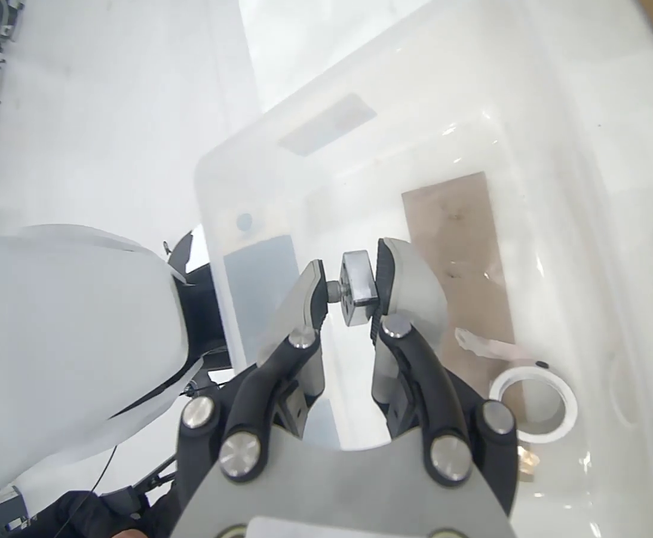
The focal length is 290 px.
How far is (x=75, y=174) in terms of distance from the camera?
1.723 m

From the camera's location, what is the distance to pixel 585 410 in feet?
0.543

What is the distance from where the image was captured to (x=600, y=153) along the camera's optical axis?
6.07 inches

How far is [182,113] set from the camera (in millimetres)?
1267

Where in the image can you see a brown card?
(458, 246)

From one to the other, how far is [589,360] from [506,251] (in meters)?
0.082

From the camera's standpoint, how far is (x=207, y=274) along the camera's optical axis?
0.790 meters

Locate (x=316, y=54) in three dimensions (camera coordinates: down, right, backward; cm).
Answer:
(-19.3, -0.7, -24.6)

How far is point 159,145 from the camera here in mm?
1341

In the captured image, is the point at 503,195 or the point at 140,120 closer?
the point at 503,195

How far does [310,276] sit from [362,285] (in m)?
0.021

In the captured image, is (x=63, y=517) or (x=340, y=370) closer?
(x=340, y=370)

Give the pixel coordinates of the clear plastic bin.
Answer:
(554,156)

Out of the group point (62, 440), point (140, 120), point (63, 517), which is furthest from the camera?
point (140, 120)

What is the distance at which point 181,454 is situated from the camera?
0.217ft

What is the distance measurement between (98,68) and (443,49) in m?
2.209

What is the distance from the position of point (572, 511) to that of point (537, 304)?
0.468 feet

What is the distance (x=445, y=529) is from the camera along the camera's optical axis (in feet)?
0.160

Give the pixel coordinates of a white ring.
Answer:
(539, 435)

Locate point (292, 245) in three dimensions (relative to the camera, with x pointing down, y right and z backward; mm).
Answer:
(-24, -28, -272)
